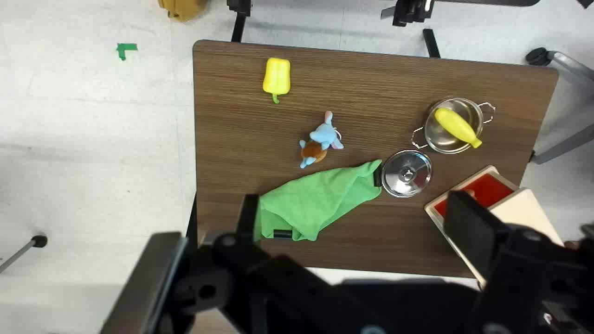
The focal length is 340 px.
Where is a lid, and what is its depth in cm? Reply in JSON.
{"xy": [407, 166], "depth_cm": 65.6}
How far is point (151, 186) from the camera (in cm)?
151.1
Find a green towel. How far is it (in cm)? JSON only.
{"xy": [302, 207], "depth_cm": 66.8}
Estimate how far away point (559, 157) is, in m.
1.40
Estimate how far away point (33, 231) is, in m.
1.62
